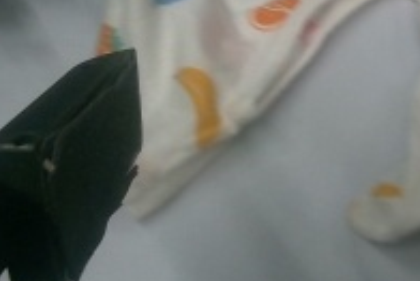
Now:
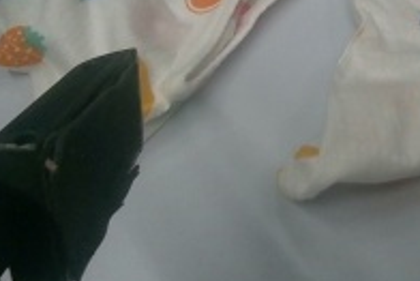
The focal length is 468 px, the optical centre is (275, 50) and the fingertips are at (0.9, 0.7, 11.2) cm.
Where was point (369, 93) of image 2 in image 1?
out of view
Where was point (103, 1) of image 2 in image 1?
[174, 9]
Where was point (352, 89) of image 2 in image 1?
out of view
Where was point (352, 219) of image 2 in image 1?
out of view
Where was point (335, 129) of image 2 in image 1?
[417, 169]
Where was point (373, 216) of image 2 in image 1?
out of view
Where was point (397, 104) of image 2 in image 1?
out of view
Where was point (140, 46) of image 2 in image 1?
[207, 63]
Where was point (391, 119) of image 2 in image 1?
out of view
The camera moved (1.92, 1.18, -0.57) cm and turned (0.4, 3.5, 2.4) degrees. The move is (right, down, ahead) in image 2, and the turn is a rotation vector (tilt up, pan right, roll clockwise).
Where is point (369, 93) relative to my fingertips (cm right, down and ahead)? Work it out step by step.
Same point in image 1: out of view, so can't triangulate
Estimated depth ≈ 18.3 cm
Right of the camera = (x − centre x) × depth / focal length = (369 − 275) × 18.3 / 468 = 3.7 cm
Down from the camera = (y − centre y) × depth / focal length = (93 − 50) × 18.3 / 468 = 1.7 cm
From the fingertips = (right, down, depth) − fingertips = (3.7, 1.7, 18.3) − (0.9, 0.7, 11.2) = (2.8, 1.0, 7.1) cm
Between the fingers? no
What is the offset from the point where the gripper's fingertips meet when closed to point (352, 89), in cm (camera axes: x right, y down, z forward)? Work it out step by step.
Same point in image 1: out of view, so can't triangulate
Estimated depth ≈ 18.5 cm
Right of the camera = (x − centre x) × depth / focal length = (352 − 275) × 18.5 / 468 = 3.0 cm
Down from the camera = (y − centre y) × depth / focal length = (89 − 50) × 18.5 / 468 = 1.5 cm
From the fingertips = (right, down, depth) − fingertips = (3.0, 1.5, 18.5) − (0.9, 0.7, 11.2) = (2.1, 0.8, 7.3) cm
Between the fingers? no
